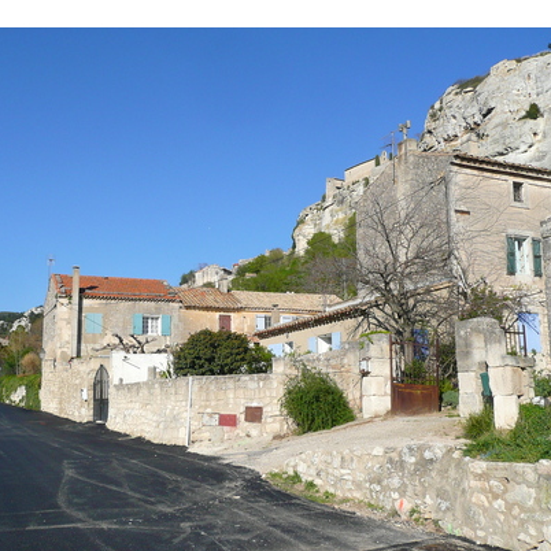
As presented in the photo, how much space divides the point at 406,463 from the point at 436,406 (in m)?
5.87

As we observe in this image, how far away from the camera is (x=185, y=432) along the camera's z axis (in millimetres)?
15897

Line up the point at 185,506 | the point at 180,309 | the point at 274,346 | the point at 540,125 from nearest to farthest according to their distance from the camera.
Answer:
the point at 185,506
the point at 274,346
the point at 180,309
the point at 540,125

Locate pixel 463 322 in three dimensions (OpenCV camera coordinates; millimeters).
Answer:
(3284, 833, 10627)

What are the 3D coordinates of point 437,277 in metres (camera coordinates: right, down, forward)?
(5.11, 0.08, 19.21)

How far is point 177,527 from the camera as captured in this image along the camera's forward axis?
7018 millimetres

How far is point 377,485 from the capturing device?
8.01 metres

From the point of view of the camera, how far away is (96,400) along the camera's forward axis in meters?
26.6

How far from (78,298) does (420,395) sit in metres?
26.1

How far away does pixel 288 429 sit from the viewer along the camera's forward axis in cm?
1495

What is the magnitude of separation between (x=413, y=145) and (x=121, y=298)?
65.5 feet

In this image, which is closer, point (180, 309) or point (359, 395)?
point (359, 395)

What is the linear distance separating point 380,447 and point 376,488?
57cm

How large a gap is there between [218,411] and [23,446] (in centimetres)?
600

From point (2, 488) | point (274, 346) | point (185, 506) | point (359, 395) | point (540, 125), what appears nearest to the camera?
point (185, 506)

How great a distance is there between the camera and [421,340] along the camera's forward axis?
16313 mm

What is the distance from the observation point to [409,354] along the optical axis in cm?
1455

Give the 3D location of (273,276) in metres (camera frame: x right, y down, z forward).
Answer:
(-0.26, 0.11, 67.55)

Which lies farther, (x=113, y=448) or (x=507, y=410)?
(x=113, y=448)

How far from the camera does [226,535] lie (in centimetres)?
664

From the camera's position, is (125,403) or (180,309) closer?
(125,403)

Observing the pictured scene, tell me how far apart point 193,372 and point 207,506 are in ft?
41.8

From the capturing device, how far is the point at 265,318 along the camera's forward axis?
35865mm
